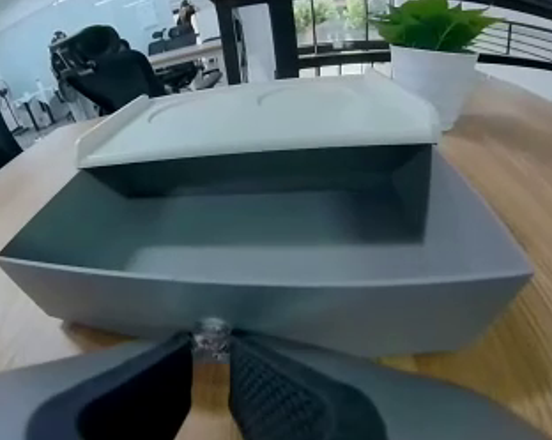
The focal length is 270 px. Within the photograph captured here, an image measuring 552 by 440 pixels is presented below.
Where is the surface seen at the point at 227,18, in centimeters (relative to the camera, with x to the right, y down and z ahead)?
(-10.0, -51.7, 57.1)

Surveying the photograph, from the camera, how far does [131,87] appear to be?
0.949m

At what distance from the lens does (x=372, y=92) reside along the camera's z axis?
0.686 ft

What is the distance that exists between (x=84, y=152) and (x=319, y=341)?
7.72 inches

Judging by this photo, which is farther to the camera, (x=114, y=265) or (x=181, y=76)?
(x=181, y=76)

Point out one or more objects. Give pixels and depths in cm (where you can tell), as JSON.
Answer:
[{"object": "drawer", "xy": [275, 257], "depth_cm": 16.6}, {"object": "small knob", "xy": [211, 336]}, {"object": "plant", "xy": [437, 41]}]

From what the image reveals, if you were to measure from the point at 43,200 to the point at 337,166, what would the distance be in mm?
342

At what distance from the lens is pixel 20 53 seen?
9.696ft

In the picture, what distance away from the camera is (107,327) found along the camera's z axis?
125mm

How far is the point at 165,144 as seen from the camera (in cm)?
16.6

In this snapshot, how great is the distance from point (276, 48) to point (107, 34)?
72.9cm

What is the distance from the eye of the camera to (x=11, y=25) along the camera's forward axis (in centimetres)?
261.3

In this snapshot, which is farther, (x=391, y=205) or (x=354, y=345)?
(x=391, y=205)

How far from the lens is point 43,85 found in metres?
3.427

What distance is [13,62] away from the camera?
2975mm

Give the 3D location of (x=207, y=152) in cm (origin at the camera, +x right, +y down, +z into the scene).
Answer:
(-4.2, -4.3, 16.0)

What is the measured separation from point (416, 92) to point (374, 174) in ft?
0.571

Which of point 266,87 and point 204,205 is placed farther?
point 266,87
